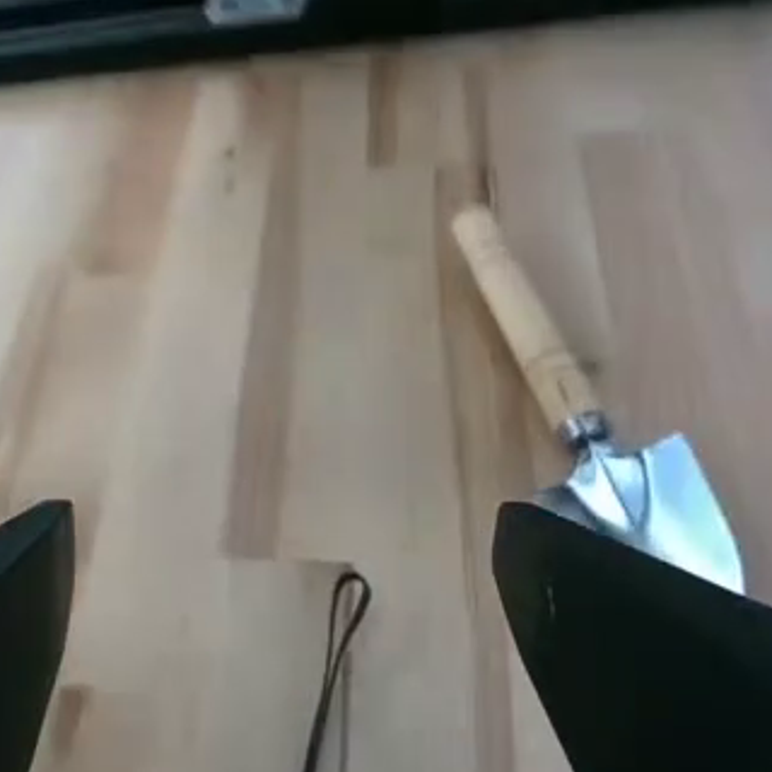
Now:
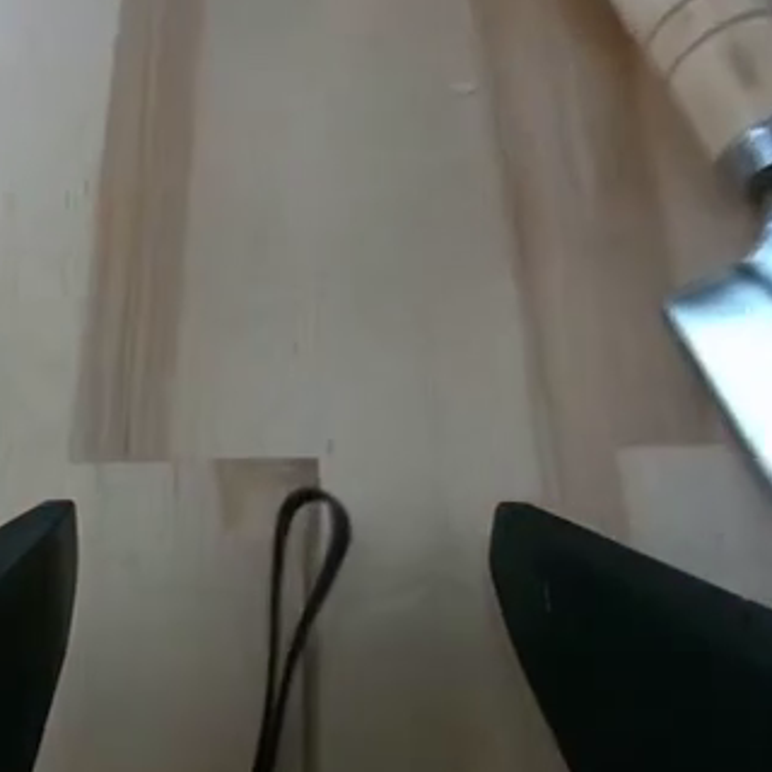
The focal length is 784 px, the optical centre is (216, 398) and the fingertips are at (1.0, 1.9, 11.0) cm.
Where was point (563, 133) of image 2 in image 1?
[484, 412]
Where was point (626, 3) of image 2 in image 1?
[517, 353]
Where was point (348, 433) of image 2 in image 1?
[372, 551]
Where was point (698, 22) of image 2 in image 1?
[543, 367]
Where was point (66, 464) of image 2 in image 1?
[214, 558]
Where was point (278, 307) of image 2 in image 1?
[336, 483]
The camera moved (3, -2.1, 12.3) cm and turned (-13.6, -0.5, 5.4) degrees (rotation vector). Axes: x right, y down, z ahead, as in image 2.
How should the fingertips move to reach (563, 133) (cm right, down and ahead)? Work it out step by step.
In image 1: (484, 412)
Lens distortion: small
With the camera's turn undone = (484, 412) rotated by (13.6, 0.5, -5.4) degrees = (491, 196)
Shift in x = 491 - 563 = -72 px
Pixels from centre = 491 - 216 = 275 px
Depth = (focal length · move right - pixels from centre · move ahead) / shift = (784 · 3 - 275 · 12.3) / (-72) = (2352 - 3382.5) / (-72) = -1030.5 / (-72) = 14.3 cm
Right of the camera = (x - centre x) · depth / focal length = (563 - 216) · 14.3 / 784 = 6.3 cm
Down from the camera = (y - centre y) · depth / focal length = (133 - 398) · 14.3 / 784 = -4.8 cm
From the fingertips = (right, down, depth) - fingertips = (6.3, -4.8, 14.3) - (1.0, 1.9, 11.0) = (5.3, -6.7, 3.3) cm
Between the fingers? no
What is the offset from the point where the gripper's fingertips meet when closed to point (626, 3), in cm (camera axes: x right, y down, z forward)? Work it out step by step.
In image 1: (517, 353)
Lens distortion: small
With the camera's turn undone = (517, 353) rotated by (13.6, 0.5, -5.4) degrees = (525, 129)
Shift in y = 129 - 3 = 126 px
Pixels from centre = 129 - 398 = -269 px
Depth = (focal length · move down - pixels from centre · move ahead) / shift = (784 · (-2.1) - (-269) · 12.3) / 126 = (-1646.4 - (-3308.7)) / 126 = 1662.3 / 126 = 13.2 cm
Right of the camera = (x - centre x) · depth / focal length = (626 - 216) · 13.2 / 784 = 6.9 cm
Down from the camera = (y - centre y) · depth / focal length = (3 - 398) · 13.2 / 784 = -6.7 cm
From the fingertips = (right, down, depth) - fingertips = (6.9, -6.7, 13.2) - (1.0, 1.9, 11.0) = (5.9, -8.6, 2.2) cm
Between the fingers? no
